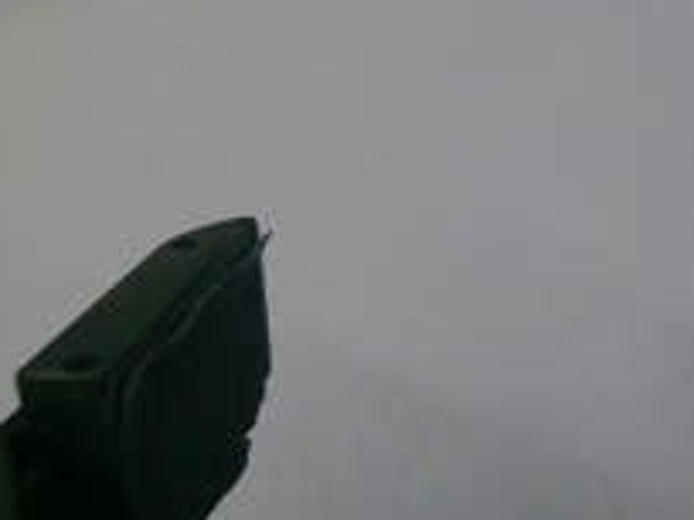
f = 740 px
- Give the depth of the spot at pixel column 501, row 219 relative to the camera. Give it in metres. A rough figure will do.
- 0.18 metres
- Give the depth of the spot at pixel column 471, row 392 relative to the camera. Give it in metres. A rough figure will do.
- 0.15 metres
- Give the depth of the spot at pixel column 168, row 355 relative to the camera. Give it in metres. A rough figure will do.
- 0.07 metres
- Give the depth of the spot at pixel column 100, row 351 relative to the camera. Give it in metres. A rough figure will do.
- 0.07 metres
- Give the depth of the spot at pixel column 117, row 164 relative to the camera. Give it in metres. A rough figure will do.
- 0.23 metres
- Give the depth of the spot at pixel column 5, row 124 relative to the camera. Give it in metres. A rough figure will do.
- 0.26 metres
